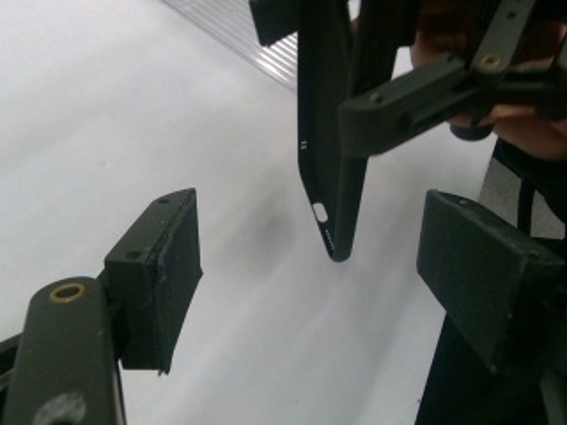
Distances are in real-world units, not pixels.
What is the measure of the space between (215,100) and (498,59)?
8.72 inches

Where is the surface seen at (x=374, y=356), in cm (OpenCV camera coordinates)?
(5.7, 9.1, 24.4)

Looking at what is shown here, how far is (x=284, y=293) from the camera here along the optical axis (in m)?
0.243

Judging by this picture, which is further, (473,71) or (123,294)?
(473,71)

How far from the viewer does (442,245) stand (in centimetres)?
10.0

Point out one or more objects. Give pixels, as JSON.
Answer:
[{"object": "case", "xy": [333, 177]}]

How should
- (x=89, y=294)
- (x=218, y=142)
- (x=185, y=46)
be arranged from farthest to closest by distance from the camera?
(x=185, y=46) > (x=218, y=142) > (x=89, y=294)

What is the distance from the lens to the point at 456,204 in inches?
3.81

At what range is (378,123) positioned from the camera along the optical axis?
12.3cm

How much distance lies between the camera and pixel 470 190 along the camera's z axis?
1.212 ft

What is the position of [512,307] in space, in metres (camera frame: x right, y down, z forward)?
(0.044, 0.018, 0.075)

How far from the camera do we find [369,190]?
0.319 metres

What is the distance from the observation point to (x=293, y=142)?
1.030ft

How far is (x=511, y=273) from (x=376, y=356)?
18.8 centimetres

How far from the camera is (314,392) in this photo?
21.9 cm

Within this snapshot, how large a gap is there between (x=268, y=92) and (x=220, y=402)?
0.801 ft

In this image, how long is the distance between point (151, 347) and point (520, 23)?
15.2cm

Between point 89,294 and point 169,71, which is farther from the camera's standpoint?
point 169,71
